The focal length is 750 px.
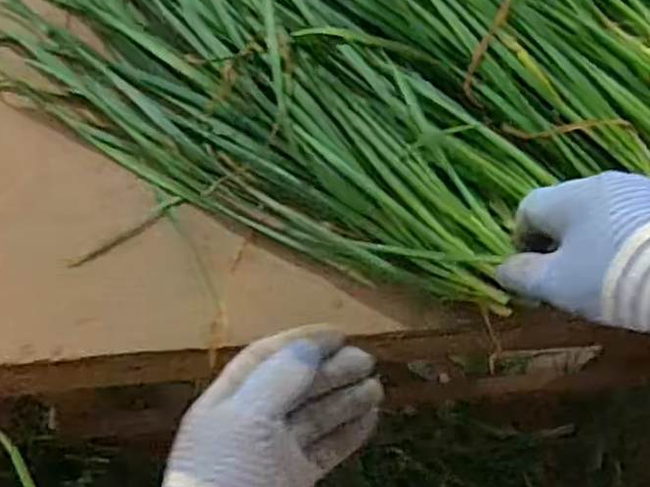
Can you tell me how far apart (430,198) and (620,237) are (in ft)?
0.474

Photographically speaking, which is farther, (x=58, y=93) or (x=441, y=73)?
(x=58, y=93)

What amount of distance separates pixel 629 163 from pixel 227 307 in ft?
0.921

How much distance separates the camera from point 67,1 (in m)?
0.630

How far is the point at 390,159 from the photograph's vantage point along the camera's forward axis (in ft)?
1.610

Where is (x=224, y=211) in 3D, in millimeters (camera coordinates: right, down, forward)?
(-69, -22, 539)

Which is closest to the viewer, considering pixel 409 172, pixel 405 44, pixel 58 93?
pixel 409 172

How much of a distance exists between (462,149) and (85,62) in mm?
304

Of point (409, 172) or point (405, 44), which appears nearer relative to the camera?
point (409, 172)

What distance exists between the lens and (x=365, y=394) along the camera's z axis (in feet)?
1.263

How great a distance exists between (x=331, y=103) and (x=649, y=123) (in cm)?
21.2

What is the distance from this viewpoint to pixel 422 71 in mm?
521

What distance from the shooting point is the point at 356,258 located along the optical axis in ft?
1.654

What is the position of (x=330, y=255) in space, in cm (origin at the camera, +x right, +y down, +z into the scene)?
(0.6, 0.9, 51.3)

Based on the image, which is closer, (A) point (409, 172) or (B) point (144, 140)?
(A) point (409, 172)

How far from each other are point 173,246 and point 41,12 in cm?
23.9

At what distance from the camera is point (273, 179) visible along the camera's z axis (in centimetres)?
52.8

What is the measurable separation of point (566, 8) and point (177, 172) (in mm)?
301

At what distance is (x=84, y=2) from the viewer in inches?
24.65

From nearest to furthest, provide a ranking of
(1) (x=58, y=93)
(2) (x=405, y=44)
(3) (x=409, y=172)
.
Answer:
(3) (x=409, y=172)
(2) (x=405, y=44)
(1) (x=58, y=93)

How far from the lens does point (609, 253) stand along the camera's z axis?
35.9 cm

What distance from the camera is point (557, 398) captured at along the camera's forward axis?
860mm

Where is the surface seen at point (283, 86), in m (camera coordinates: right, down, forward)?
(-0.027, -0.108, 0.529)
